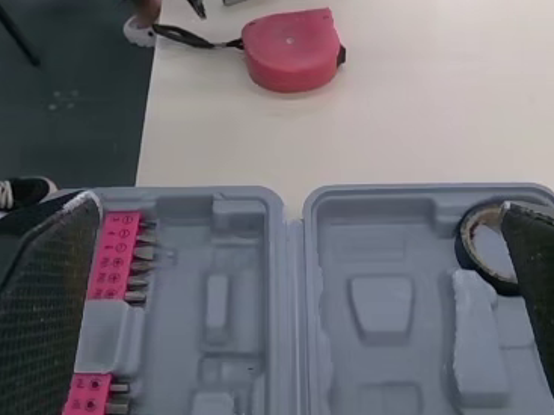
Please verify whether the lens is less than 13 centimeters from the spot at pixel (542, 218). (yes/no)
yes
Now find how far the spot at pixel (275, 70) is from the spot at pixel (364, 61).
Roughly 6.5 centimeters.
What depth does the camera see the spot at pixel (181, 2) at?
The camera is 40.4 centimeters from the spot at pixel (181, 2).
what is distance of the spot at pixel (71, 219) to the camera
The spot at pixel (71, 219) sits about 8.8 centimeters away.
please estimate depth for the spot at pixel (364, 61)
Roughly 36.7 centimeters.
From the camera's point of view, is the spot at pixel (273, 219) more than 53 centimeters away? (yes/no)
no
